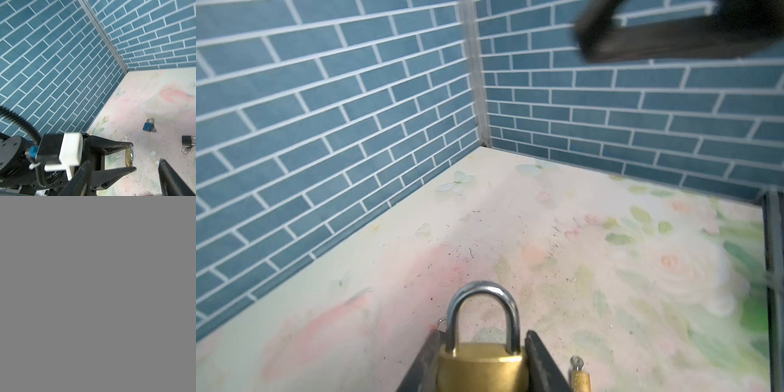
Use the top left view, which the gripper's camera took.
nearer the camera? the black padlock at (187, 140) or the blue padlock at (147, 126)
The black padlock, by the look of it.
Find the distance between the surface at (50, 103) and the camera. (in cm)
Estimated at 72.8 centimeters.
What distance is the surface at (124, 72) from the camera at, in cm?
It's roughly 95.8 centimeters from the lens.
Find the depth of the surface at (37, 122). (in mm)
The surface at (37, 122) sits about 710 millimeters away.
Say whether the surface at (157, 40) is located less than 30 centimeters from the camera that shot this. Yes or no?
no
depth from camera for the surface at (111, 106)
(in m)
Its depth is about 0.753 meters.
